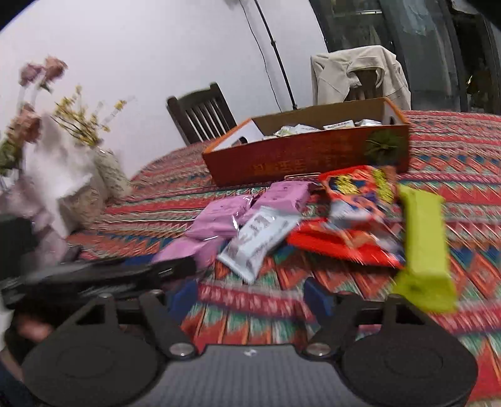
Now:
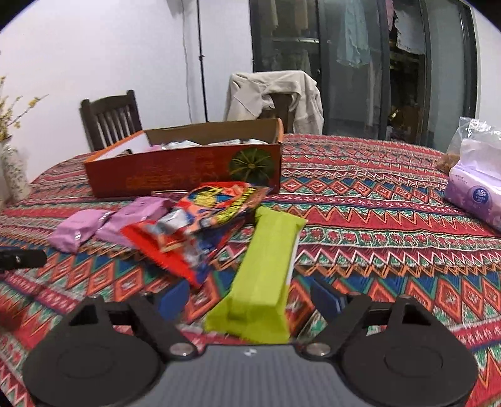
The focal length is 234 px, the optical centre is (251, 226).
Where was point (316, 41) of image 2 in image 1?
[378, 12]
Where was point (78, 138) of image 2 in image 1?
[170, 134]
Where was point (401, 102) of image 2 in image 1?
[472, 66]
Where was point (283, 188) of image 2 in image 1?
[410, 166]
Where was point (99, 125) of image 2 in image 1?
[190, 118]
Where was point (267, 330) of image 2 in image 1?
[440, 298]
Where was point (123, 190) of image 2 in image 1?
[251, 177]
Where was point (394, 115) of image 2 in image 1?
[469, 81]
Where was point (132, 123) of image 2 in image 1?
[222, 114]
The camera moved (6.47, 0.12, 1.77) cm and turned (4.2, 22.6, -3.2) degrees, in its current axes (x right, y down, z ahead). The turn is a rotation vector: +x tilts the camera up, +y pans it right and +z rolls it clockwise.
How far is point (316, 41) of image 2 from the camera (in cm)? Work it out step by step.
Same point in image 1: (378, 12)
Lens distortion: too large to triangulate
Depth ≈ 144.8 cm
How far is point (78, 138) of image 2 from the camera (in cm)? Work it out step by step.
Same point in image 1: (170, 134)
Lens distortion: too large to triangulate
Depth ≈ 72.1 cm
